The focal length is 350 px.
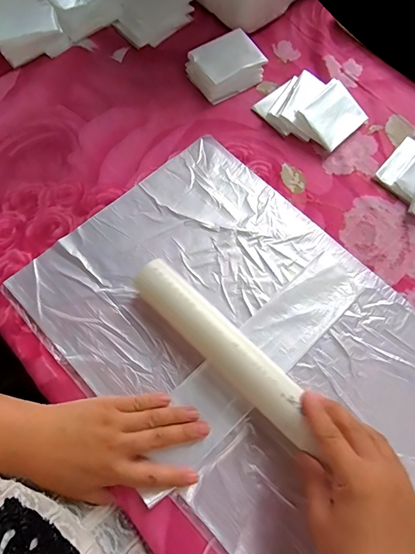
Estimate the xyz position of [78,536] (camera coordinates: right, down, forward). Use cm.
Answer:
(-10.1, 20.2, 27.3)

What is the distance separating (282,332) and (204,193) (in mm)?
184

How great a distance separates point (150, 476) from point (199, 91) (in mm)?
446

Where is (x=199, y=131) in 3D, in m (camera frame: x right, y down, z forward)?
(-0.009, -0.183, 0.439)

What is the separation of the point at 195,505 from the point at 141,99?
17.98 inches

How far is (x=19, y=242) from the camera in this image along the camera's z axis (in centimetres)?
38.0

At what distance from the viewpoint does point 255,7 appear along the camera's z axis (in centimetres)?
46.5

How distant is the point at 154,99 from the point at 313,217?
10.03 inches

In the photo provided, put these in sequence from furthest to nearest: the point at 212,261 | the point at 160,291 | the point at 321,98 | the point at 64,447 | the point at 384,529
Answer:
1. the point at 321,98
2. the point at 212,261
3. the point at 160,291
4. the point at 64,447
5. the point at 384,529

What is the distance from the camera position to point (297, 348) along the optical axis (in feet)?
1.146

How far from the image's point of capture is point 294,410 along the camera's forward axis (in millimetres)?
291

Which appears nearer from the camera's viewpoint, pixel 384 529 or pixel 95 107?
pixel 384 529

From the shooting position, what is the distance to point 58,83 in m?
0.451

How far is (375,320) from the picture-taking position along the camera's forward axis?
0.365 metres

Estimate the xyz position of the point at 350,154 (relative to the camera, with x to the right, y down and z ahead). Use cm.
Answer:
(17.9, -15.3, 43.7)

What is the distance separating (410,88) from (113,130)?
1.335 ft

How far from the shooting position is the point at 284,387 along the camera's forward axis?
0.299 meters

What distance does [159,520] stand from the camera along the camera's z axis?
0.298 m

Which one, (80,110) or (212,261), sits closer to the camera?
(212,261)

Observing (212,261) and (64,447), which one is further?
(212,261)

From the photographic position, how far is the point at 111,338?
0.347m

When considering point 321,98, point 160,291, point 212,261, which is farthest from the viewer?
point 321,98
